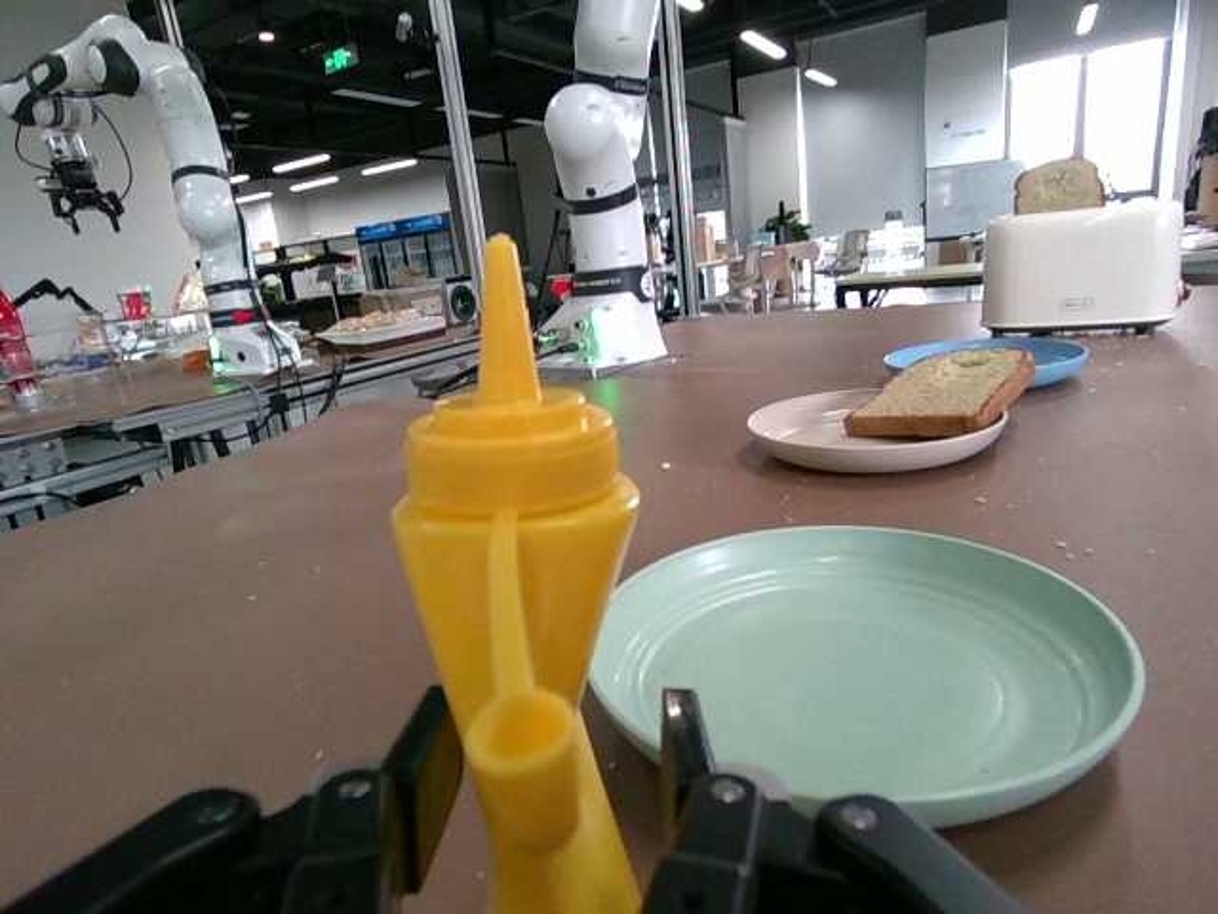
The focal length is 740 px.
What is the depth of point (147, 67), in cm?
146.0
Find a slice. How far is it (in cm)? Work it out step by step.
Pixel: (958, 391)
Opposite edges: (856, 409), (1030, 380)
Size in pixels = √((1030 - 856)² + (409 - 380)²) = 176 px
Real size ≈ 13.4 cm
Distance from the camera = focal length · real size / size in pixels = 740 · 13.4 / 176 = 56.3 cm
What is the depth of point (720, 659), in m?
0.309
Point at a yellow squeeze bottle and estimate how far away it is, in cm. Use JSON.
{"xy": [514, 522], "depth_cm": 10.8}
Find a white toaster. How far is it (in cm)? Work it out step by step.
Pixel: (1085, 267)
Opposite edges: (1080, 210), (1084, 328)
Size in pixels = √((1084 - 1080)² + (328 - 210)²) = 118 px
Real size ≈ 15.2 cm
Distance from the camera = focal length · real size / size in pixels = 740 · 15.2 / 118 = 95.3 cm
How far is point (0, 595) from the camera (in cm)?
48.6
